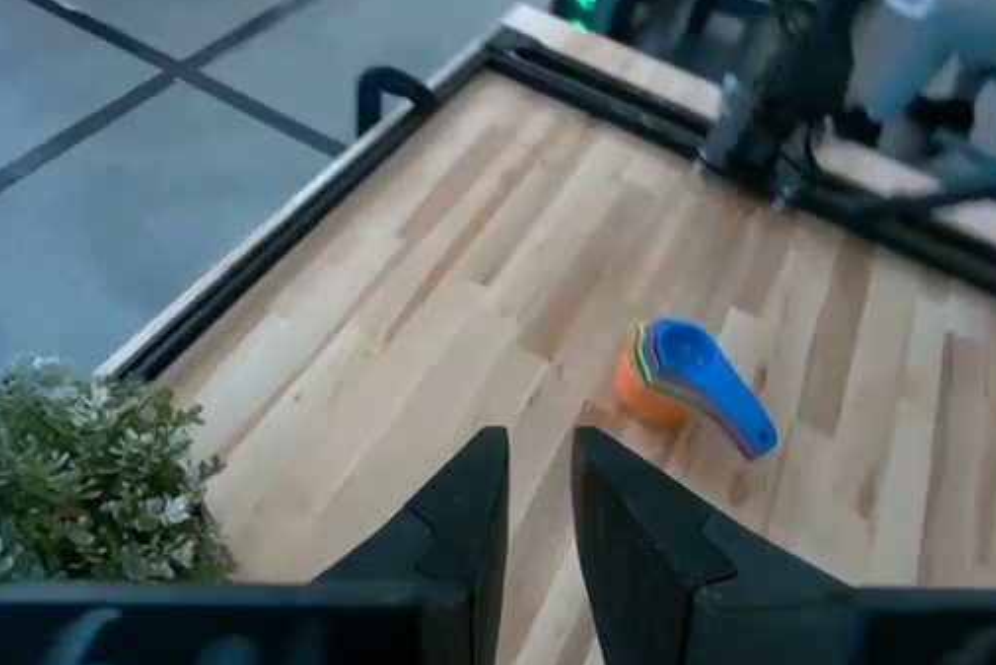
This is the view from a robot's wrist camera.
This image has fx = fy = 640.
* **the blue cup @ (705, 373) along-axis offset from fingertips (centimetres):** 39
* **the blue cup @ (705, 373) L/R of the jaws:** right
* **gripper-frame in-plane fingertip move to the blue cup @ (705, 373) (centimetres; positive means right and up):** 17, -15
